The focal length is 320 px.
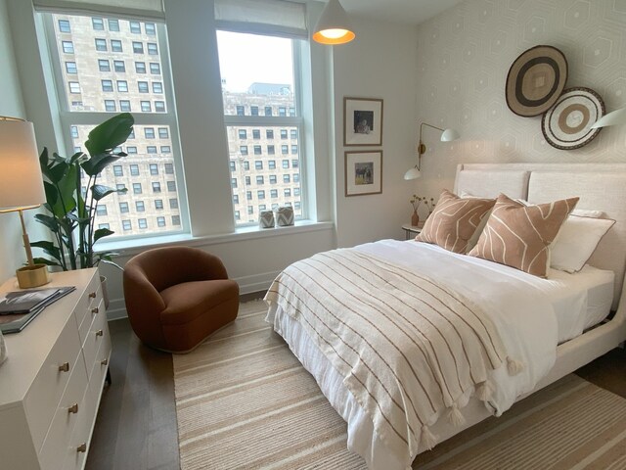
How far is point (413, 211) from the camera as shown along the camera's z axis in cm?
414

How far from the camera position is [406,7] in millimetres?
3234

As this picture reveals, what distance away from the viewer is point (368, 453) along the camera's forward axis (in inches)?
53.2

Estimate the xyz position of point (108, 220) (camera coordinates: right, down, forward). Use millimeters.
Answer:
(-2000, -138, 3105)

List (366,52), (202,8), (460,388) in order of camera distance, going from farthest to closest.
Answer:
(366,52), (202,8), (460,388)

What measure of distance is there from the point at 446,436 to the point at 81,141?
360cm

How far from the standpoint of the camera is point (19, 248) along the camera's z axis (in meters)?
2.23

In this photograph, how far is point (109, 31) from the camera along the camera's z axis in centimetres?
286

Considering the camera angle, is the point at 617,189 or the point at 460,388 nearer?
the point at 460,388

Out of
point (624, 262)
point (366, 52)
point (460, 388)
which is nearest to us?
point (460, 388)

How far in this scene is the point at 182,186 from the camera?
10.8 ft

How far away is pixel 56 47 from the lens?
9.03 ft

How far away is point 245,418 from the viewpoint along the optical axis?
69.8 inches

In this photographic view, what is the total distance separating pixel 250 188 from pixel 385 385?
274 centimetres

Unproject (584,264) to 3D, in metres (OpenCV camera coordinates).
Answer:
(1.74, 0.19, 2.04)

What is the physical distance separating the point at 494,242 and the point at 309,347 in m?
1.41

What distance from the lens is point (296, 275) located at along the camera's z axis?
2.24 meters

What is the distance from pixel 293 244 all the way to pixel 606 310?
267 cm

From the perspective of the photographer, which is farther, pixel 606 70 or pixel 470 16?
pixel 470 16

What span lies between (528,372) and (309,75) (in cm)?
324

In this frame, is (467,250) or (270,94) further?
(270,94)

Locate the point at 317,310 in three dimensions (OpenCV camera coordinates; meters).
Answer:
(0.03, 0.44, 1.86)

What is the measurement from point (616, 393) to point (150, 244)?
11.8 ft
